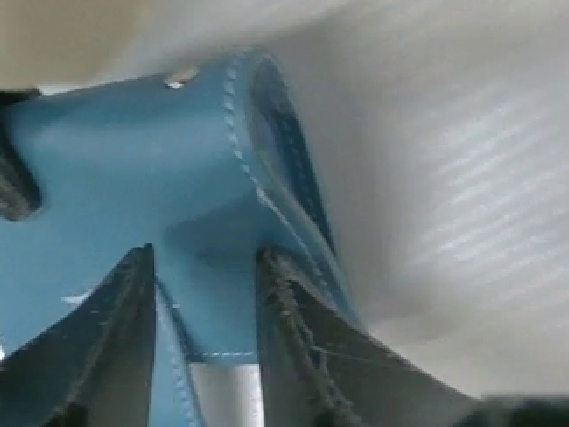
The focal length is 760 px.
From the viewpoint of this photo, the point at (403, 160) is 16.5 centimeters away.
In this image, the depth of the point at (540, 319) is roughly 15.9 centimeters.
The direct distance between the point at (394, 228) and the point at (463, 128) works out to 2.6 centimeters.
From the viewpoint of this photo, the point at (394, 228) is 16.8 centimeters away.
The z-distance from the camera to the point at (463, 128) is 16.0 centimeters.
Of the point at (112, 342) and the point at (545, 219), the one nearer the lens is the point at (112, 342).
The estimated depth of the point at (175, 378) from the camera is 17.4 centimeters.
